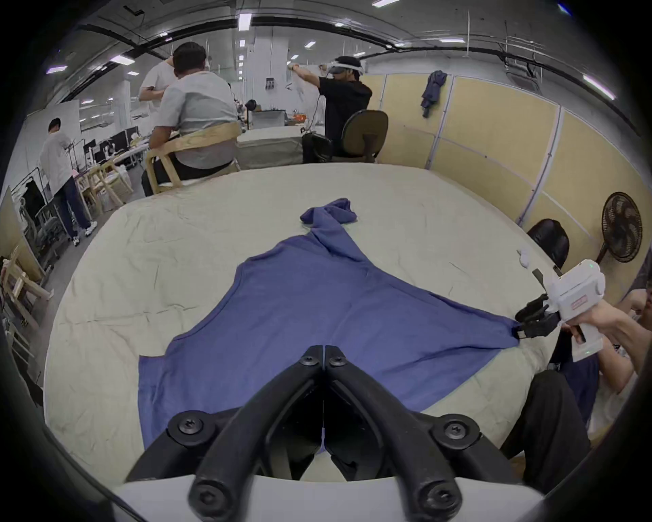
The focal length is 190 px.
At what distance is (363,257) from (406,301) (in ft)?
0.43

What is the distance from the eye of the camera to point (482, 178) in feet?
3.54

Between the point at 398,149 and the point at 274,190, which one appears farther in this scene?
the point at 398,149

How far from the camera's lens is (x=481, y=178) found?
3.568ft

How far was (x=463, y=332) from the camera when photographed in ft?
0.93

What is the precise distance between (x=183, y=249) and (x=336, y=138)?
1320 mm

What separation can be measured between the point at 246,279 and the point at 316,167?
710 mm

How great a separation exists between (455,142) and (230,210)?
175.9cm

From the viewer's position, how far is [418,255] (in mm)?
439

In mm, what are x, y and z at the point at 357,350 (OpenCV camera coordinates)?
(47, 133, 268)

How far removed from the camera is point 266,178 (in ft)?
2.33

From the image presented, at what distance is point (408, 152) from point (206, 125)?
185.0 cm

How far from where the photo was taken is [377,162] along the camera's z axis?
219.2 cm

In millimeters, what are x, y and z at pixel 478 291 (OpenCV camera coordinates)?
(362, 71, 365)

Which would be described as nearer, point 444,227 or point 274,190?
point 444,227

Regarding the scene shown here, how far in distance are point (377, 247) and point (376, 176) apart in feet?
1.74

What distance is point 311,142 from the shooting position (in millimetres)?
1487

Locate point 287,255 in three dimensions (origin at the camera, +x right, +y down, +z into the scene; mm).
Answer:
(-81, -13, 397)

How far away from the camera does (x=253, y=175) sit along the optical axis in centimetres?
74.5

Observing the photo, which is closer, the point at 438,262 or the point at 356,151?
the point at 438,262

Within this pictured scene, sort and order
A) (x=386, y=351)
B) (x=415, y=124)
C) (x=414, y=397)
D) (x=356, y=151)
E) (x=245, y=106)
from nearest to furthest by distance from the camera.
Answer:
(x=414, y=397) < (x=386, y=351) < (x=356, y=151) < (x=415, y=124) < (x=245, y=106)

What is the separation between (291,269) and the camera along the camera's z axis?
0.37 metres

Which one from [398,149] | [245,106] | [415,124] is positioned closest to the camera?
[415,124]
